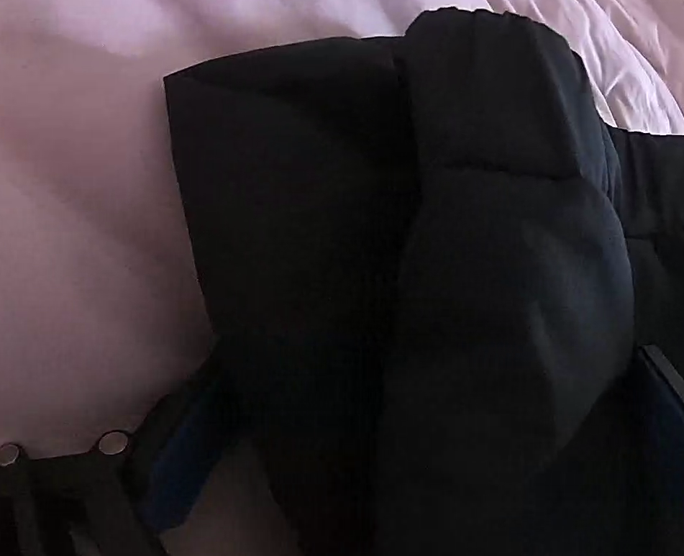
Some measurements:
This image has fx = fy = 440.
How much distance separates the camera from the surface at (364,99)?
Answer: 0.095 meters, roughly.
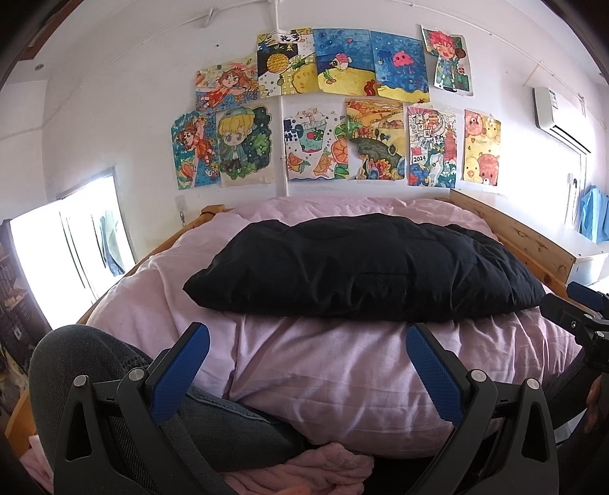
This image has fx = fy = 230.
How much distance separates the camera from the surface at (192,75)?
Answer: 0.708 meters, roughly.
